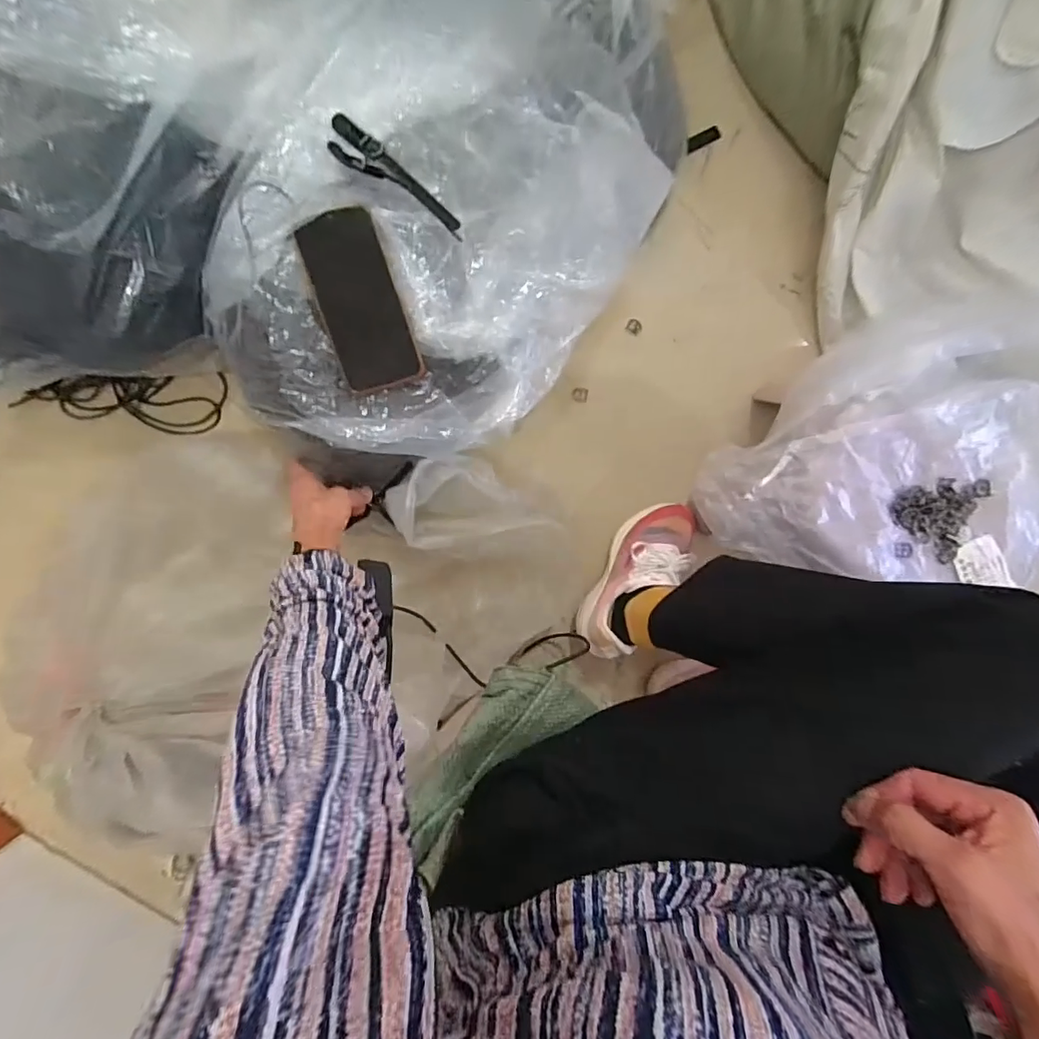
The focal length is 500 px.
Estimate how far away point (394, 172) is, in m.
0.46
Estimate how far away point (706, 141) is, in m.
0.69
